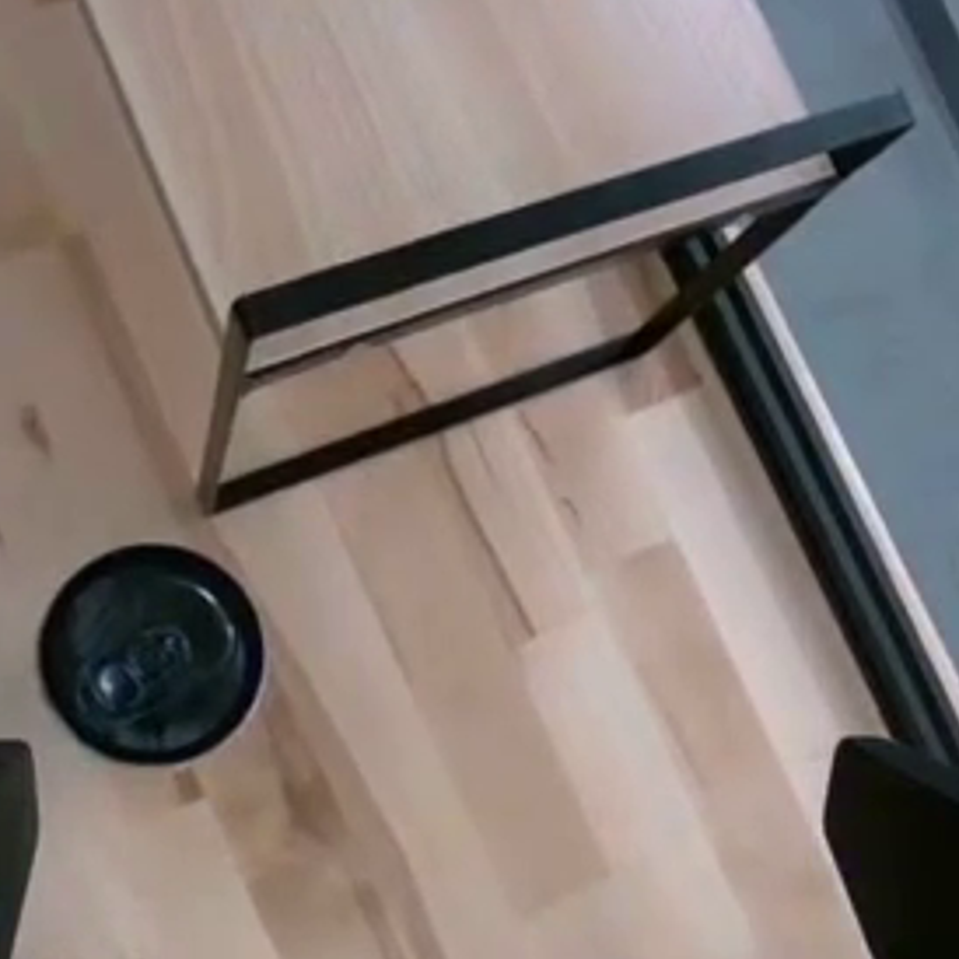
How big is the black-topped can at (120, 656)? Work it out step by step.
Real span ≈ 5.4 cm
Edge pixels: (40, 656), (264, 656)
Span in the image = 264 - 40 = 224 px
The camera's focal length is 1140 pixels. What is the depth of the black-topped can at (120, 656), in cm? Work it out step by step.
Depth = focal length · real span / span in the image = 1140 · 5.4 / 224 = 27.5 cm
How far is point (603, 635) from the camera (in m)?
0.463
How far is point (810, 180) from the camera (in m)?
0.326
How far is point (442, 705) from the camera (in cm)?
44.6
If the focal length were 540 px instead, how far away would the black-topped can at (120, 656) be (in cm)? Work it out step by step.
Depth = focal length · real span / span in the image = 540 · 5.4 / 224 = 13.0 cm
